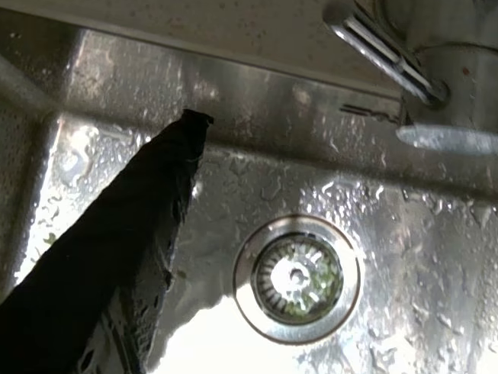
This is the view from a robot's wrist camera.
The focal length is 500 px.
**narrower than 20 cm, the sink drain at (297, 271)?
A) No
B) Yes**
B

